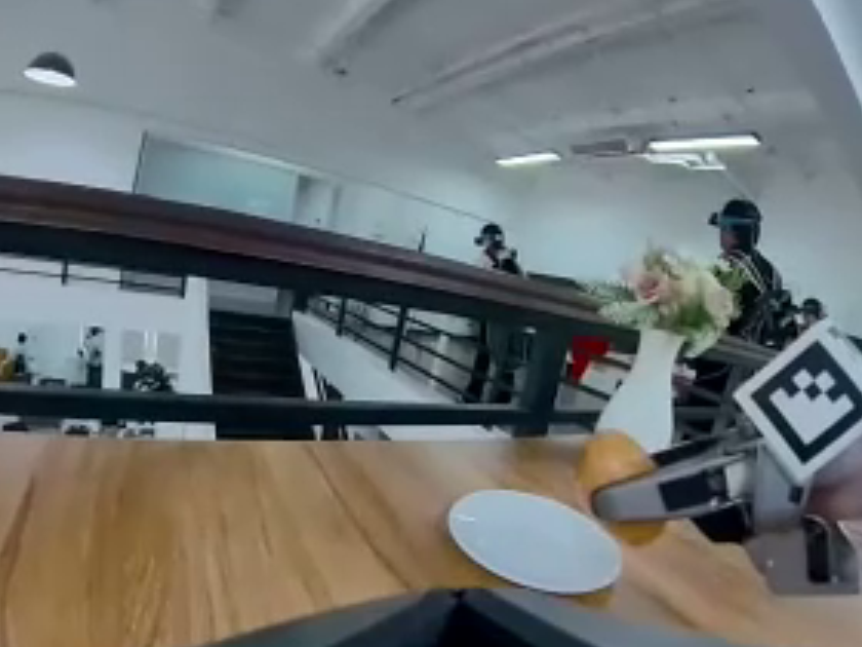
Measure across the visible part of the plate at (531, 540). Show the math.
Actual size ~ 15.5 cm
Opposite edges: (449, 514), (619, 570)
Size in pixels = sqrt((619 - 449)**2 + (570 - 514)**2) = 179 px
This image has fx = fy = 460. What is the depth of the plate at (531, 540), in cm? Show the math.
Depth = focal length * actual size / size in pixels = 460 * 15.5 / 179 = 39.8 cm
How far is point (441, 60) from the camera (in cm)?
477.4
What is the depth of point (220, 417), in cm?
54.5
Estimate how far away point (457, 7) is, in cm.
373.8
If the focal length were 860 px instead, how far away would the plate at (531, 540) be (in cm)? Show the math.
Depth = focal length * actual size / size in pixels = 860 * 15.5 / 179 = 74.5 cm
